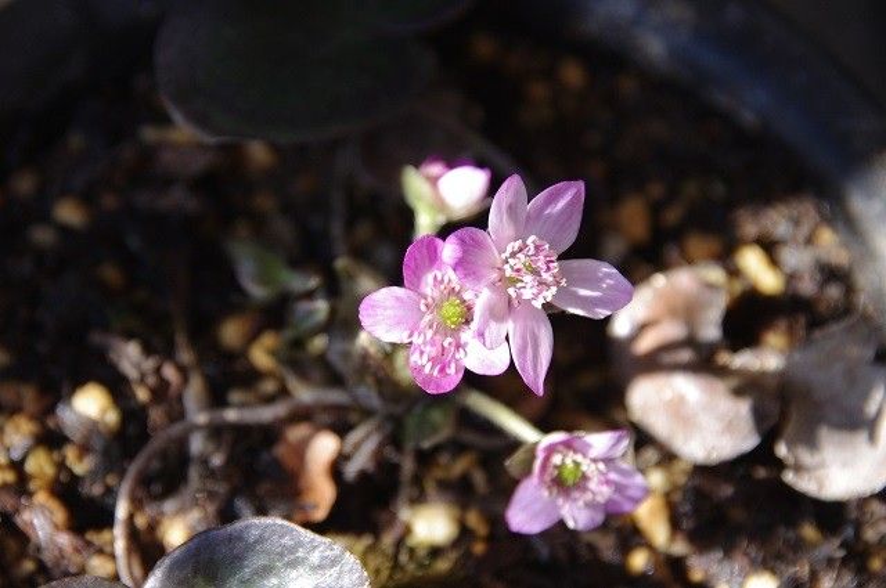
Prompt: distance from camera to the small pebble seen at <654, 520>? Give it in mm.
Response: Roughly 148 mm from the viewpoint.

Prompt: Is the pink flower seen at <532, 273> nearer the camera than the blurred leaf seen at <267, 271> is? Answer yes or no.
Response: Yes.

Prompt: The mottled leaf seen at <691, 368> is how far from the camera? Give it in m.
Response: The mottled leaf seen at <691, 368> sits about 0.146 m away.

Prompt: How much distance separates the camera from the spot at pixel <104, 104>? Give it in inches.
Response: 6.3 in or so.

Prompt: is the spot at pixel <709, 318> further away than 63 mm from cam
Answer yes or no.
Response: Yes.

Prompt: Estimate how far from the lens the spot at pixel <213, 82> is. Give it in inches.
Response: Looks like 5.8 in.

